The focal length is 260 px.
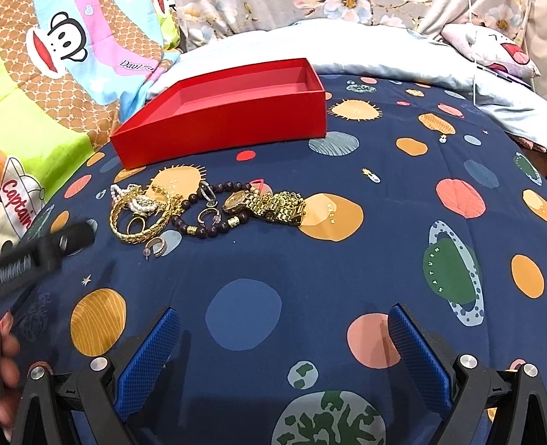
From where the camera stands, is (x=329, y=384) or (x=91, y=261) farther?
(x=91, y=261)

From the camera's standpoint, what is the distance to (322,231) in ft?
0.54

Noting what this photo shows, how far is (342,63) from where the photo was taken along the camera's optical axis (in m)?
0.42

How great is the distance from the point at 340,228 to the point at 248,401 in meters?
0.12

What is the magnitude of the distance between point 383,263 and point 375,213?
0.140 ft

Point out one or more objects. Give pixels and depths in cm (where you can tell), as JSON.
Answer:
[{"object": "red box", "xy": [225, 113], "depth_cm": 23.0}, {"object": "navy bedspread", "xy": [387, 223], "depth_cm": 16.1}, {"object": "small hoop earring", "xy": [156, 245]}, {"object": "gold watch", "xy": [262, 204], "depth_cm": 18.1}, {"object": "chunky gold bangle", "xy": [140, 216]}]

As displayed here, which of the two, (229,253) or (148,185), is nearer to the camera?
(229,253)

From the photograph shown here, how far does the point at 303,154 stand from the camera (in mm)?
235

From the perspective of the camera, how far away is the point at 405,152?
220mm

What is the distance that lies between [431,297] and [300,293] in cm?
7.5

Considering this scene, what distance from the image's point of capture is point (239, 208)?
18.1 centimetres

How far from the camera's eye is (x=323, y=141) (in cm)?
24.7

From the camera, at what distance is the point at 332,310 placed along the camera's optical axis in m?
0.13

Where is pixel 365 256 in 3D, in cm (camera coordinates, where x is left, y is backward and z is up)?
(-5.5, -14.6, -2.0)

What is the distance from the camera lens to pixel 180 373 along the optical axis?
11.1 cm

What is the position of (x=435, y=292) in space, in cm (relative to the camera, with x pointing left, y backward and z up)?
(-9.1, -12.1, -3.8)

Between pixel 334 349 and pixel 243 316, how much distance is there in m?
0.05

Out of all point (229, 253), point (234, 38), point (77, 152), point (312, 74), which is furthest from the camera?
point (234, 38)
